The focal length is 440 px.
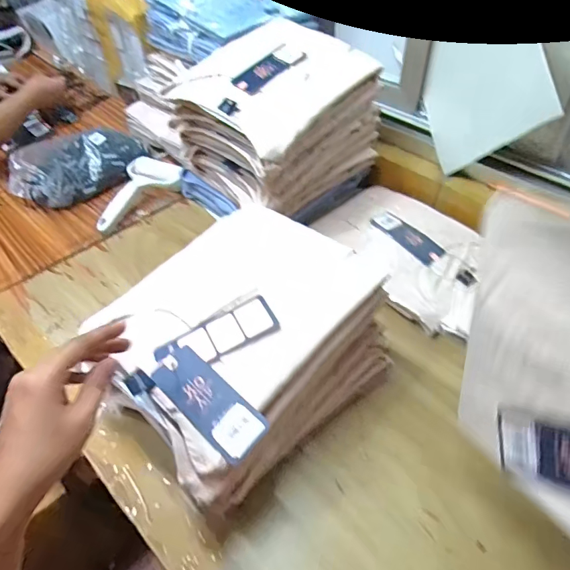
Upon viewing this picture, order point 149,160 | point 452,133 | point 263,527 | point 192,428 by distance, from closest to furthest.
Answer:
point 192,428
point 263,527
point 452,133
point 149,160

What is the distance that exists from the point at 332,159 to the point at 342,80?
0.369ft

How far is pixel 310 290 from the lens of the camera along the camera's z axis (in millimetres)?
456

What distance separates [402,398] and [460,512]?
12.7cm

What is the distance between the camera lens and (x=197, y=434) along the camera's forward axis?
1.240 ft

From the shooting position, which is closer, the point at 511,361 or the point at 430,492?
the point at 511,361

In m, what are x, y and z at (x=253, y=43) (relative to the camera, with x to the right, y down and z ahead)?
(-0.049, -0.370, 0.678)

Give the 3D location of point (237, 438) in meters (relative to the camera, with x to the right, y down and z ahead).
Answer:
(-0.039, 0.128, 0.368)

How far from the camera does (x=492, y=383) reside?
1.192 feet

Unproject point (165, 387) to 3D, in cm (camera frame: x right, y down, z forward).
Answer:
(-10.9, 9.4, 40.4)

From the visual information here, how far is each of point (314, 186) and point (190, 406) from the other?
0.43 meters

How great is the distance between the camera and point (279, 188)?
61.7cm

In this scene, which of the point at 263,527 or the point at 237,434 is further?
the point at 263,527

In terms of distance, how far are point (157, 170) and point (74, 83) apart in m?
0.57

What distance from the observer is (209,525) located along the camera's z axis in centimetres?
43.5

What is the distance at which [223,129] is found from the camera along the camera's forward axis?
0.62 m

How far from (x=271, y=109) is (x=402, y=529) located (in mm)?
523

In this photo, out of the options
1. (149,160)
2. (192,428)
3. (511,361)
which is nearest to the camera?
(511,361)

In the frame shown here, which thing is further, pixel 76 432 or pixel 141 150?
pixel 141 150

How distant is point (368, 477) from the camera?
1.535 feet

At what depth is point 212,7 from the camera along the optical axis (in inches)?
30.32

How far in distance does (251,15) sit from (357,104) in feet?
0.87

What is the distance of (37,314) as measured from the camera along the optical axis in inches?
24.41
